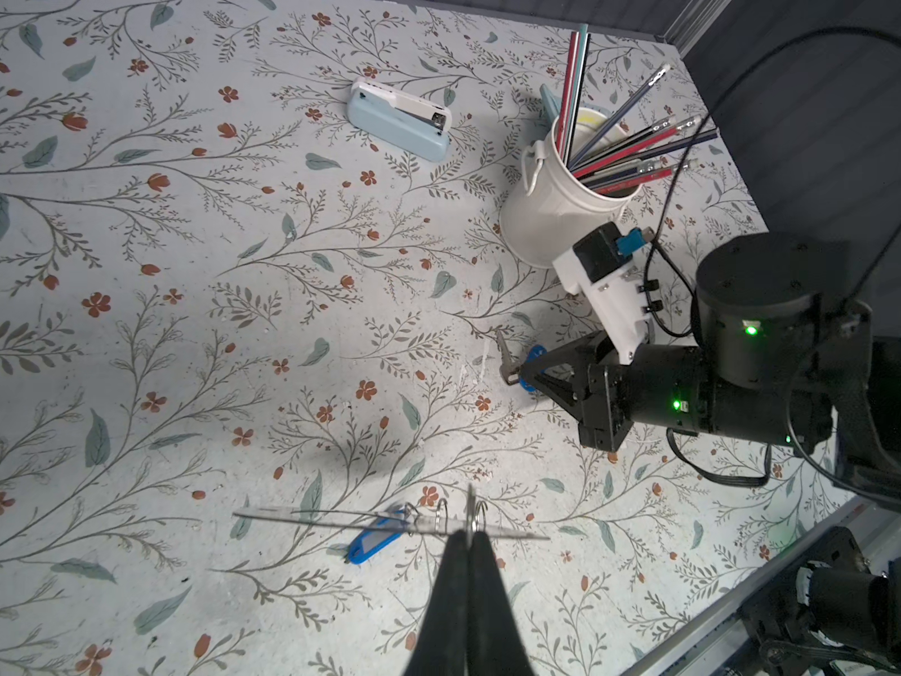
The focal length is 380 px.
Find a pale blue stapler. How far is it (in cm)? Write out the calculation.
Location: (396, 116)
Edge pixels: (349, 100), (448, 138)
Span in pixels = √((448 - 349)² + (138 - 100)²) = 106 px
Actual span ≈ 10.1 cm
Depth = focal length × actual span / span in pixels = 380 × 10.1 / 106 = 36.2 cm
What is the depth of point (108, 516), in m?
0.241
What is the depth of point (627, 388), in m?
0.276
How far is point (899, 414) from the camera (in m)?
0.198
